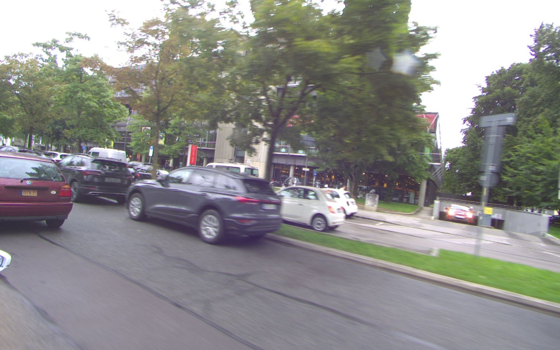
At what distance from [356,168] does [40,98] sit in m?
23.7

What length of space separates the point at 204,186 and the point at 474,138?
4426 cm

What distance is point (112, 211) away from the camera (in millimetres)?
9039

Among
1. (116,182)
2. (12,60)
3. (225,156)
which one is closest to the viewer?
(116,182)

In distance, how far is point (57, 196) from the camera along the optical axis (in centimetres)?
495

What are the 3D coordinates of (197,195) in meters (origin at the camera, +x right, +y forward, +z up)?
(-1.94, 6.68, -0.28)

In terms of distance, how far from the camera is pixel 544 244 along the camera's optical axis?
45.5 feet

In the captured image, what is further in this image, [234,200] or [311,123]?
[311,123]

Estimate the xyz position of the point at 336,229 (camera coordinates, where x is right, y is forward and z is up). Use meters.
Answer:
(2.13, 11.20, -1.73)

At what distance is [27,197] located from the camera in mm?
4611

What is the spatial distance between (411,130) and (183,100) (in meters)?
8.82

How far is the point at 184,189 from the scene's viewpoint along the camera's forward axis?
22.9ft

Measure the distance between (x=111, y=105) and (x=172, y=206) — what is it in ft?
36.3

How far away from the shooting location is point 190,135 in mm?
34853

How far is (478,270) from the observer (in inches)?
261

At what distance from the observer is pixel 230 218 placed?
615 cm

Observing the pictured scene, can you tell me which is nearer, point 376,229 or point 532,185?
point 376,229

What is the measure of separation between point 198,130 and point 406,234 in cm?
2938

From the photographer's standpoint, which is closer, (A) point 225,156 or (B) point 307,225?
(B) point 307,225

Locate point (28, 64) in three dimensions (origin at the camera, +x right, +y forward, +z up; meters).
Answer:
(-15.07, 17.18, 6.78)

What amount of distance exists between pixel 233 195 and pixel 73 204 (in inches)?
114

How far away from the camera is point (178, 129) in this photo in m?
33.9

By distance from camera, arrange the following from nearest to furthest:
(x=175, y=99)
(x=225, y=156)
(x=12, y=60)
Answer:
(x=175, y=99), (x=12, y=60), (x=225, y=156)
